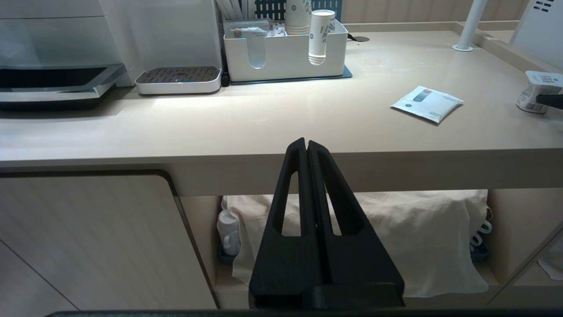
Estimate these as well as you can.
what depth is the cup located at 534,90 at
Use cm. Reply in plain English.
The depth is 53.8 centimeters.

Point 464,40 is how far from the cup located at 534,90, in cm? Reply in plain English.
They're about 37.2 centimeters apart.

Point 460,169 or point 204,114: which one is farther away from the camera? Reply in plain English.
It would be point 204,114.

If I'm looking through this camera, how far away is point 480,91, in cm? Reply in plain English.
It's roughly 63.8 centimeters from the lens.

